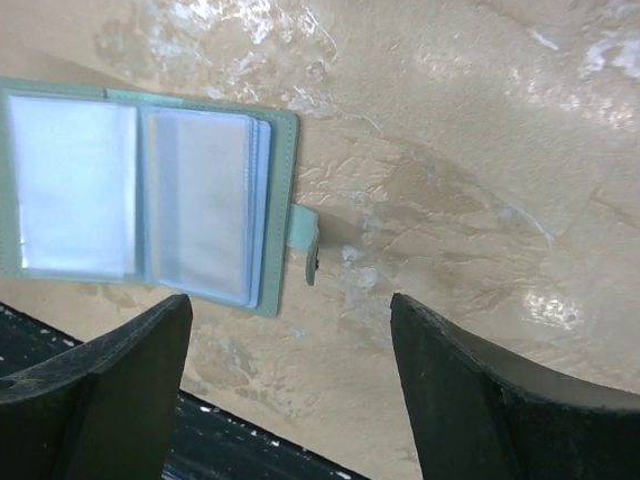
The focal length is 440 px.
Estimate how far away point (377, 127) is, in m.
0.188
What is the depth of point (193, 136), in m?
0.206
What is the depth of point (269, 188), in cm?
20.8
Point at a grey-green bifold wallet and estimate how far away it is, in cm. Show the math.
Pixel: (122, 186)
Edges: (134, 281), (158, 96)
Apparent size = sqrt((158 - 134)^2 + (281 - 96)^2) = 187 px
Real size: about 9.9 cm
Depth = focal length * real size / apparent size = 440 * 9.9 / 187 = 23.3 cm
